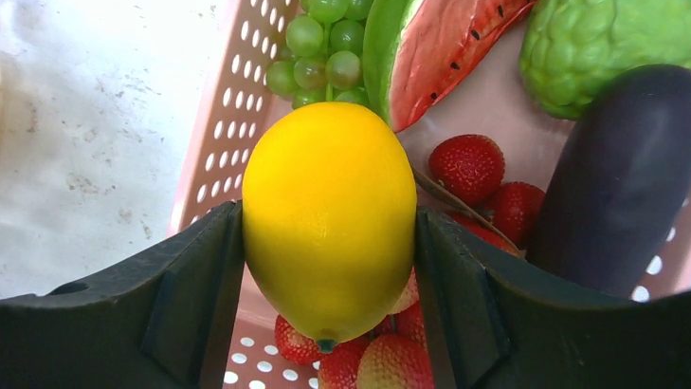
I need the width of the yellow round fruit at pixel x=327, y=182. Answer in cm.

5.3

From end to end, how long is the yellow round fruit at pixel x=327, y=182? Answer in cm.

8.0

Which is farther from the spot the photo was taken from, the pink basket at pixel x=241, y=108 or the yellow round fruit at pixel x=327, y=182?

pink basket

